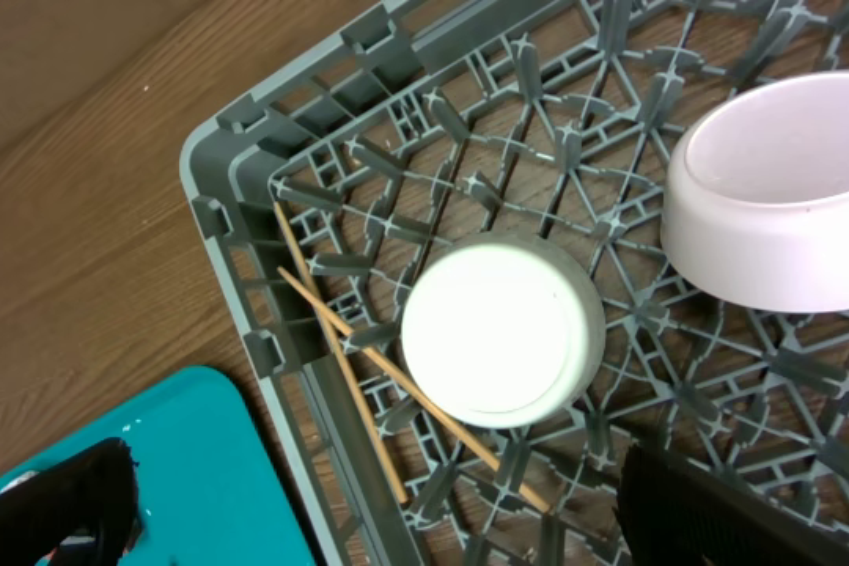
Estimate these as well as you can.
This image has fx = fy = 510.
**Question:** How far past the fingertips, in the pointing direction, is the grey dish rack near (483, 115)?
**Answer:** Approx. 303 millimetres

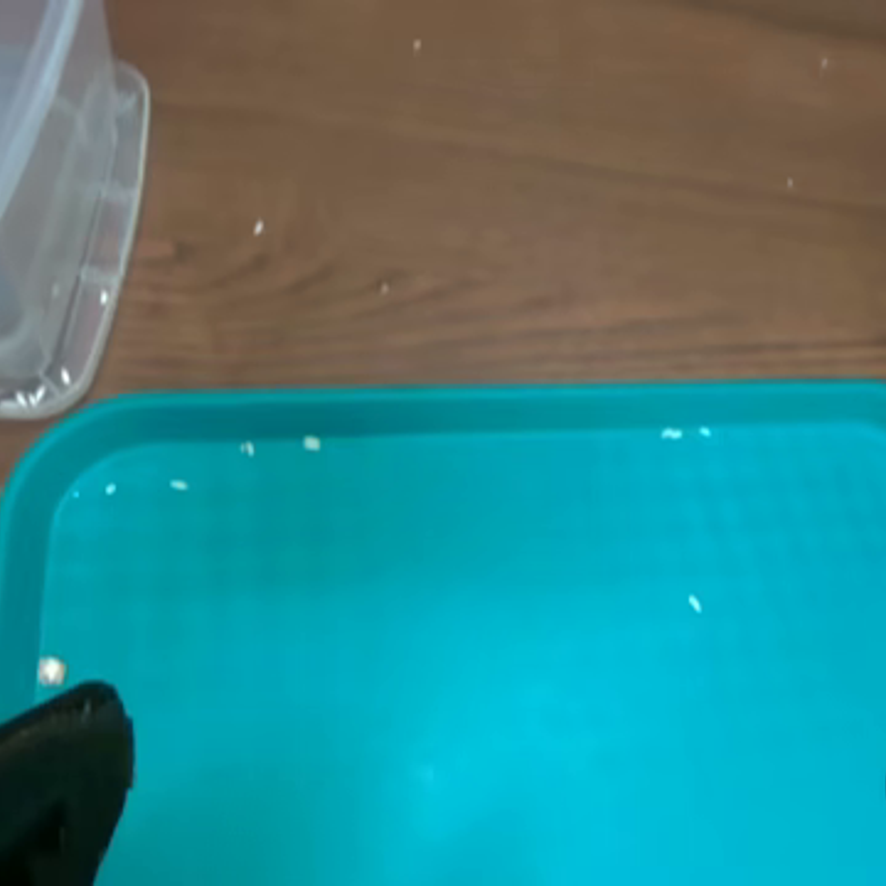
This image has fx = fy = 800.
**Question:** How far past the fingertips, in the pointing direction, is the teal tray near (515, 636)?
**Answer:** Approx. 173 millimetres

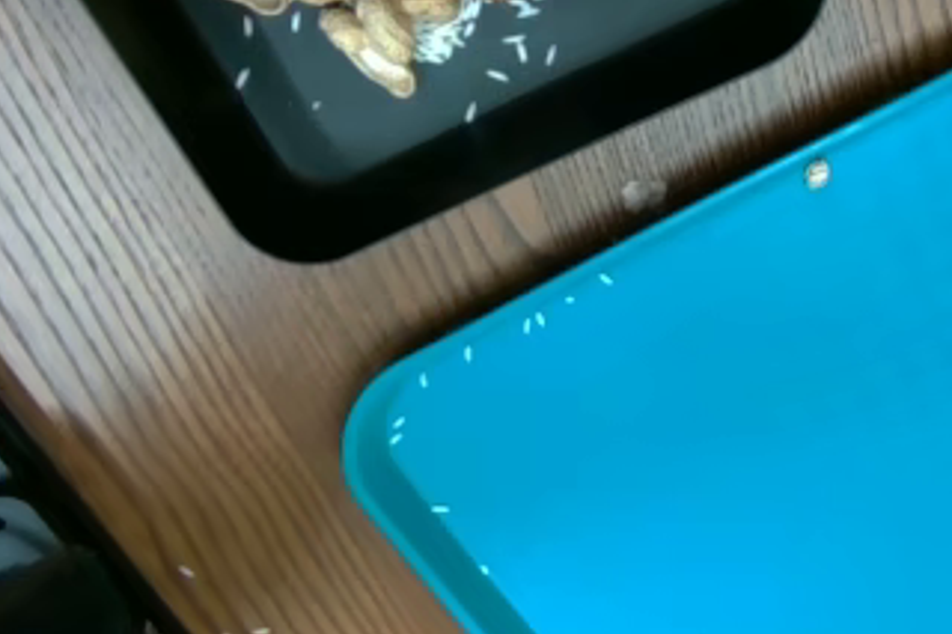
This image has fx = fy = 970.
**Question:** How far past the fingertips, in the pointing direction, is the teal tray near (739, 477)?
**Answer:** Approx. 243 millimetres

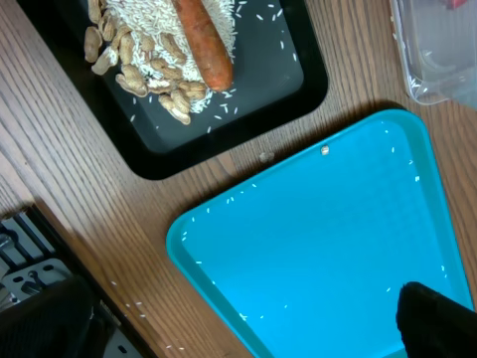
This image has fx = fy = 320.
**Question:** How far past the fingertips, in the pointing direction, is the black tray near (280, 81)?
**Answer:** Approx. 237 millimetres

